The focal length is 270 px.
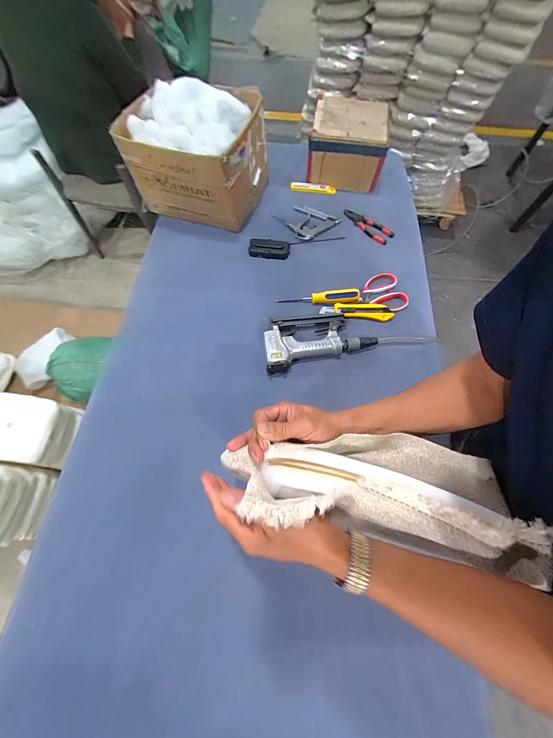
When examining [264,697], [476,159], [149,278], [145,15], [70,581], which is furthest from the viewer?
[476,159]

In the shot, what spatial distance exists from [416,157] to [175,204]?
140.0 cm

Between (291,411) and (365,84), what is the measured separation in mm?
1569

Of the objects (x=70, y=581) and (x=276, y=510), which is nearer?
(x=276, y=510)

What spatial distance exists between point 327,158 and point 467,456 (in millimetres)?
810

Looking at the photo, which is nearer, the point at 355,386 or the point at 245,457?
the point at 245,457

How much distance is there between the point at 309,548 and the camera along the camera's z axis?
10.49 inches

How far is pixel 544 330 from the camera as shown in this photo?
8.73 inches

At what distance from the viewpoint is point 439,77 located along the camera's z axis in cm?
112.8

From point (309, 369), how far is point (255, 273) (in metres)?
0.31

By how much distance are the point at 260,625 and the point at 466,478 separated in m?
0.43

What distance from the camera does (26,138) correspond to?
126.5 centimetres

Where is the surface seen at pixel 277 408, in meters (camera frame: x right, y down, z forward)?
(0.001, 0.051, 0.345)

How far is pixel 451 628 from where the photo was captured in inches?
9.23

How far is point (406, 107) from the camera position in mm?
1220

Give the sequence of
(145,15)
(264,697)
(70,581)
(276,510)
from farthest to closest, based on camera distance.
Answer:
(145,15)
(70,581)
(264,697)
(276,510)

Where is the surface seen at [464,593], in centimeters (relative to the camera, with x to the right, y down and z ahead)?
(17.6, 21.0, 24.9)

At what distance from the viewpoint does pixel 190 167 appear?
1.975ft

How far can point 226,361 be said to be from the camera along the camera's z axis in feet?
2.01

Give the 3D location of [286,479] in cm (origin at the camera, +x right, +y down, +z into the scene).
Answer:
(1.2, 13.2, 31.7)

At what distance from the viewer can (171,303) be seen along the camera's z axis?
0.65 m

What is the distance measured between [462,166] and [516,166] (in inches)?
14.77

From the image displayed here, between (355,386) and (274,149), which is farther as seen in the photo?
(274,149)
